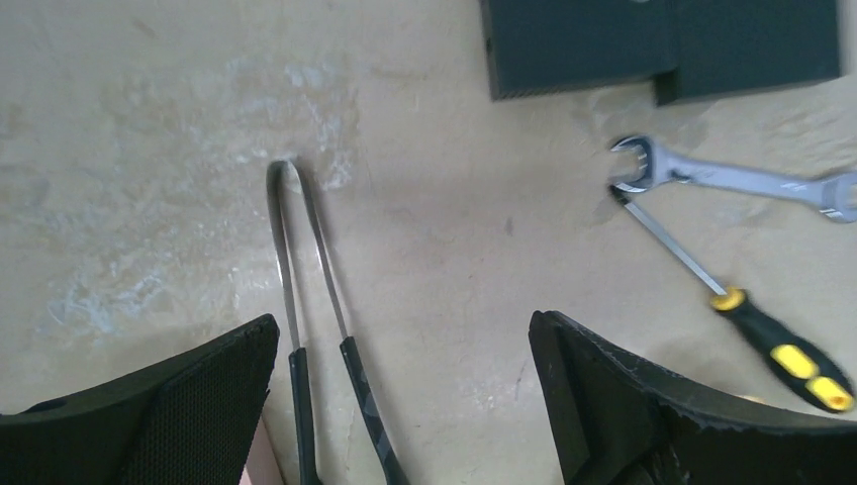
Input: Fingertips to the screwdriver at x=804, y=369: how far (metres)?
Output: 0.257 m
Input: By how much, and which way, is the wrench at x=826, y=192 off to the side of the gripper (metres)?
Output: 0.255 m right
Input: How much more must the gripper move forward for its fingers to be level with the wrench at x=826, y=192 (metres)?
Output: 0.125 m
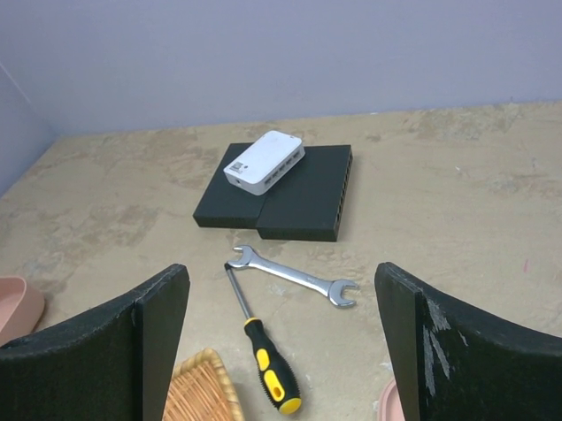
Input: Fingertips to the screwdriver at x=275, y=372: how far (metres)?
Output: 0.229 m
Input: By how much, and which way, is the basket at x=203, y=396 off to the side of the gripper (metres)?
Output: 0.075 m left
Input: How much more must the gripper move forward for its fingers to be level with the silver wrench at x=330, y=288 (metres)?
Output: 0.147 m
